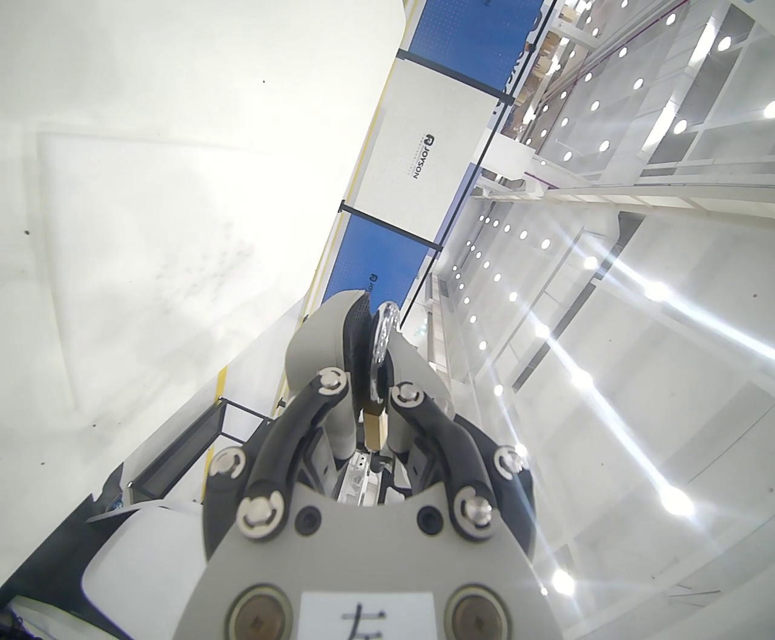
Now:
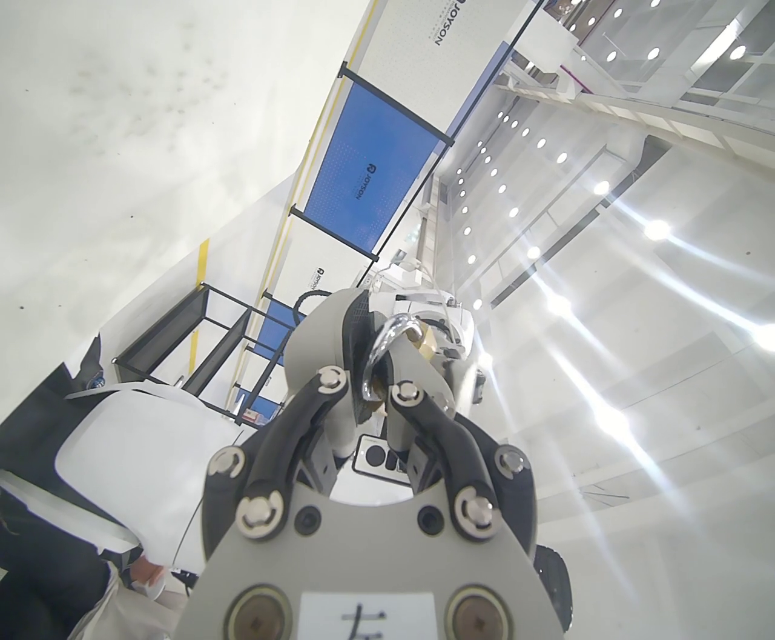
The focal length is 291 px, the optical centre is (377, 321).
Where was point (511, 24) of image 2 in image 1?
[475, 149]
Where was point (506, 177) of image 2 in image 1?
[499, 267]
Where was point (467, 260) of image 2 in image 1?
[479, 347]
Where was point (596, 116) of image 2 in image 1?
[567, 205]
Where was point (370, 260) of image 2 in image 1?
hidden
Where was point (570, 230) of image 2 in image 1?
[572, 305]
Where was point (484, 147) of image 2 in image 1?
[473, 245]
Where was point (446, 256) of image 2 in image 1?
[457, 345]
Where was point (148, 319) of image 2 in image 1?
[167, 437]
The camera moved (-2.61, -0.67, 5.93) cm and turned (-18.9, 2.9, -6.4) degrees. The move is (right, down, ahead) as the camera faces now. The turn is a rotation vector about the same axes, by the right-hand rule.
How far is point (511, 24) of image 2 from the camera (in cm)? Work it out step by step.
Match in image 1: (475, 149)
Lens distortion: too large to triangulate
Depth by eye ≈ 216.3 cm
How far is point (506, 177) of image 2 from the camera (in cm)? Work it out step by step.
Match in image 1: (499, 267)
Lens distortion: small
Without the rotation = (499, 267) rotated by (18.9, -2.9, 6.4) degrees = (506, 175)
Disparity in y = 175 - 177 = -2 px, too small to triangulate
Depth by eye ≈ 1000.6 cm
